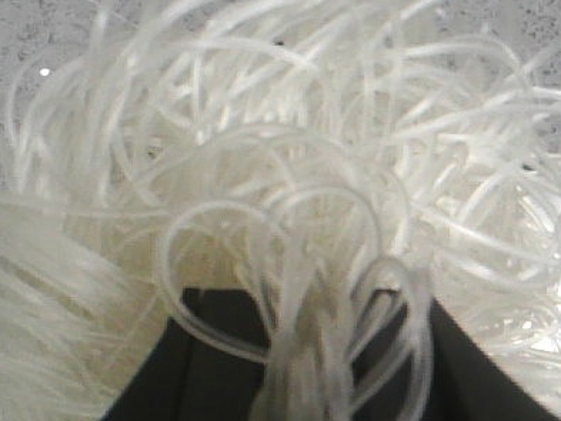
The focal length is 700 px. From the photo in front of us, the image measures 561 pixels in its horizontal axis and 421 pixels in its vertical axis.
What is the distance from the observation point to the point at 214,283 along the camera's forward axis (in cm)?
11.3

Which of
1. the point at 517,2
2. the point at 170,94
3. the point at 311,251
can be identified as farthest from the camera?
the point at 517,2

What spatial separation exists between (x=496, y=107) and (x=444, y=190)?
0.059ft

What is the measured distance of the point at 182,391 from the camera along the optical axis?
0.089 metres

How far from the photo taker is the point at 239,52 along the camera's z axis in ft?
0.410

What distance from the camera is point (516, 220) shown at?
13.1 cm

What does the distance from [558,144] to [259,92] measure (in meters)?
0.133

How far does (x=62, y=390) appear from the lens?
5.11 inches

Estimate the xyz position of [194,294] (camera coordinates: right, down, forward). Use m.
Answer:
(-0.013, 0.013, 0.108)

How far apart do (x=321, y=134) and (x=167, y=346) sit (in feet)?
0.133

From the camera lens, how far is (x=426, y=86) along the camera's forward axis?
12.4cm

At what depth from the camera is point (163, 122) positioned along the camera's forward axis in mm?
124

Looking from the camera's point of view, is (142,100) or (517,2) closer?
(142,100)

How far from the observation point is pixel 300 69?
0.123 metres

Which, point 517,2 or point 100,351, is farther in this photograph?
point 517,2

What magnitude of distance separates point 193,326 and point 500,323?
0.063 metres

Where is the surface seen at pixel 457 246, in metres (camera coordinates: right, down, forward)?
(0.031, 0.006, 0.123)

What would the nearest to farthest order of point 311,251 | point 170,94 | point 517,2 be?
point 311,251, point 170,94, point 517,2

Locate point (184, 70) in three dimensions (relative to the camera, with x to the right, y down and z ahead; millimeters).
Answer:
(-17, -25, 126)

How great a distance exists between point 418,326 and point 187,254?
0.128 ft

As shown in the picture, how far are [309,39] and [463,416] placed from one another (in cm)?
7.1

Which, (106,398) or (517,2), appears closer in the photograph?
(106,398)

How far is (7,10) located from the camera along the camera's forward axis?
9.77 inches
